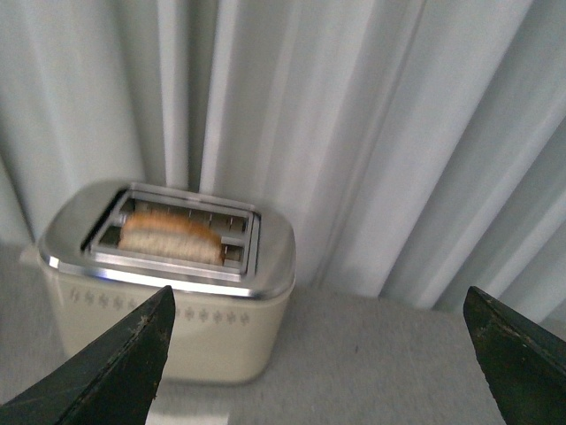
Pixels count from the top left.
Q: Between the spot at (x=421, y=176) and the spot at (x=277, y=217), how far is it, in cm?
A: Close to 20.6cm.
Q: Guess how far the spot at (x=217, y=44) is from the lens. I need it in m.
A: It's roughly 0.401m from the lens.
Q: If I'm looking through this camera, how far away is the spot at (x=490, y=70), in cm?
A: Maybe 38.7cm.
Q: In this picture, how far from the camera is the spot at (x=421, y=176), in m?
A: Its depth is about 0.477m.
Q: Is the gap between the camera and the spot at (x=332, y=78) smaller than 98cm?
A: Yep
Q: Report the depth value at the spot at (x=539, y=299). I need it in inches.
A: About 24.9in from the camera.
